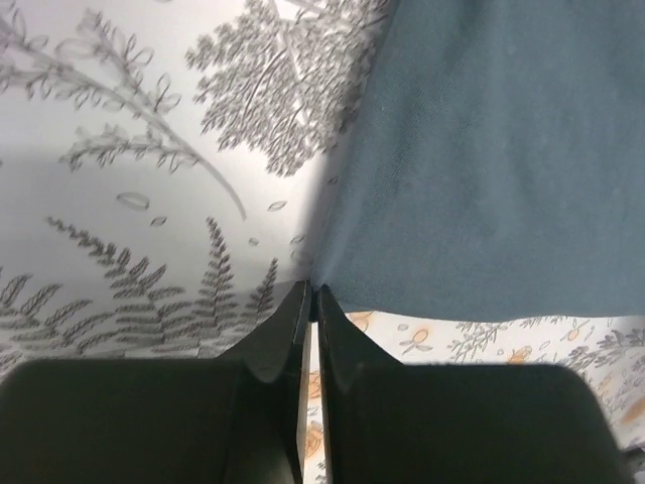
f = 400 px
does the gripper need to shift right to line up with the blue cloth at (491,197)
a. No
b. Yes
b
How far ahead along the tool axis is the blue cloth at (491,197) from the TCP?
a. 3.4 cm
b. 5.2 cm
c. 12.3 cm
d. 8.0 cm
a
